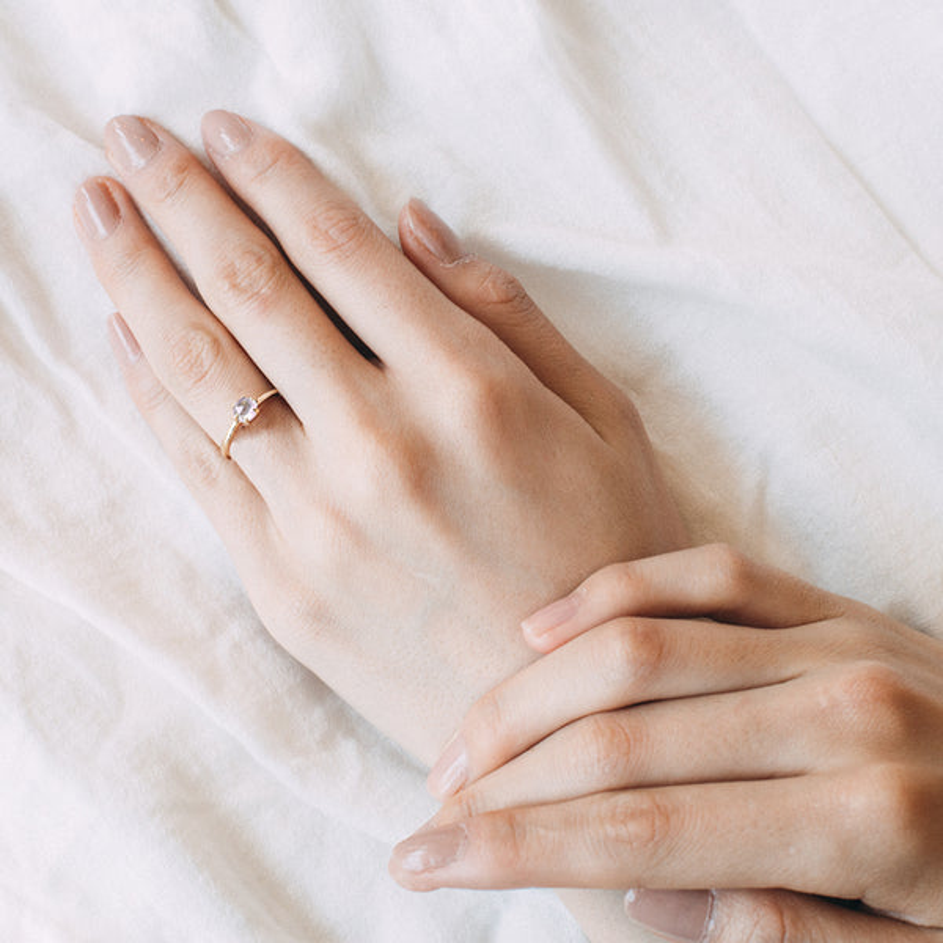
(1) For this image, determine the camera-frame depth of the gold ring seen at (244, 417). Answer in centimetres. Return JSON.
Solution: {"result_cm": 36.1}
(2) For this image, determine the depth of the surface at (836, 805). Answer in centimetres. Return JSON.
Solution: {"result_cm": 32.4}
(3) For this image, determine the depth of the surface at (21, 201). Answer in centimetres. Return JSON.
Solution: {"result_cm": 38.1}
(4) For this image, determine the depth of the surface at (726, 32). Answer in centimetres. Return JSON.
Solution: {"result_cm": 40.4}
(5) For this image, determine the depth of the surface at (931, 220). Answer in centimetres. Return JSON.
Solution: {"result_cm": 39.8}
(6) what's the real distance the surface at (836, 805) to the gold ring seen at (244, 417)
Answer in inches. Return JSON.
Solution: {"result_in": 6.1}
